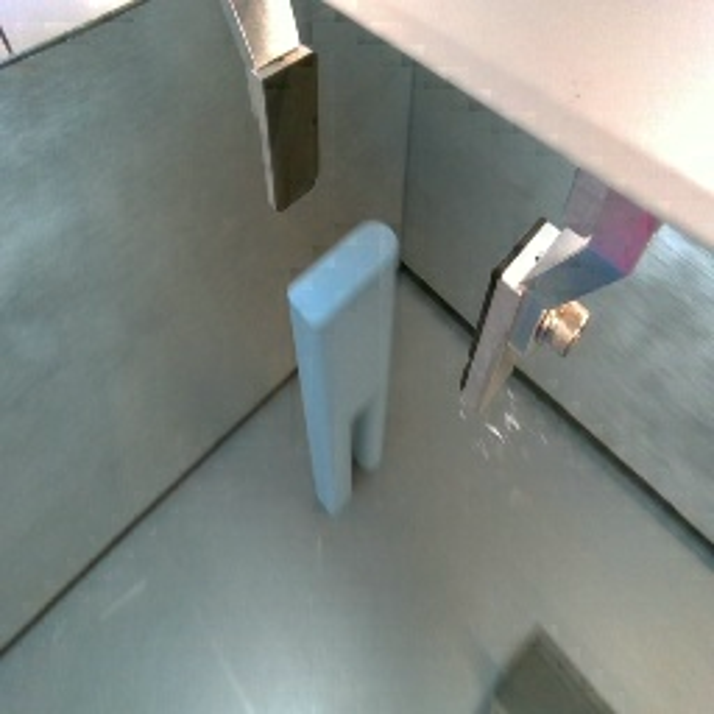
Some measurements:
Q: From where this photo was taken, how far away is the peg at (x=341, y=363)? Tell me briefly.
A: Around 19.9 centimeters.
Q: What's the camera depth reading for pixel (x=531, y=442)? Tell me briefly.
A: Roughly 31.4 centimeters from the viewpoint.
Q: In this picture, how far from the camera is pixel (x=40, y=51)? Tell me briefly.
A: Depth: 25.1 centimeters.
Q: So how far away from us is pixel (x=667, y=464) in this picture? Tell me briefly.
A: Estimated at 28.1 centimeters.
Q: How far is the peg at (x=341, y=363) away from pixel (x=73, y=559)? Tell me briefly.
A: Looks like 20.4 centimeters.
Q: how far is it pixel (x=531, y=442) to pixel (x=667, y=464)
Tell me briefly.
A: I'd say 8.3 centimeters.
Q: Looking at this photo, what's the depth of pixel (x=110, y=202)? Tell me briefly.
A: It's roughly 26.8 centimeters from the lens.
